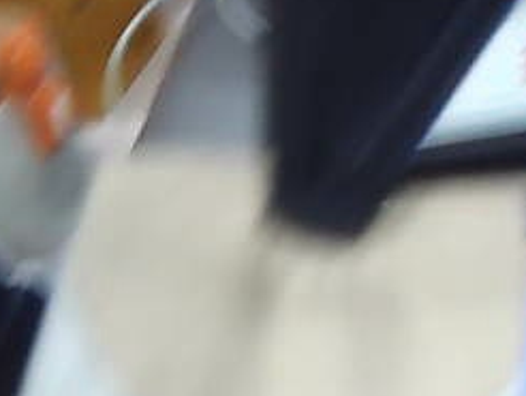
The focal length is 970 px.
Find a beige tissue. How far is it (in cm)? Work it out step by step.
Pixel: (313, 330)
Edges: (67, 302), (523, 336)
Size in the image = √((523 - 67)² + (336 - 302)²) = 457 px
True size ≈ 4.4 cm
Distance = focal length × true size / size in the image = 970 × 4.4 / 457 = 9.3 cm
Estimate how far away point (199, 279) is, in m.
0.093
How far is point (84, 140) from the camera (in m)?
0.495
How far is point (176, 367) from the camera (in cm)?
8.9
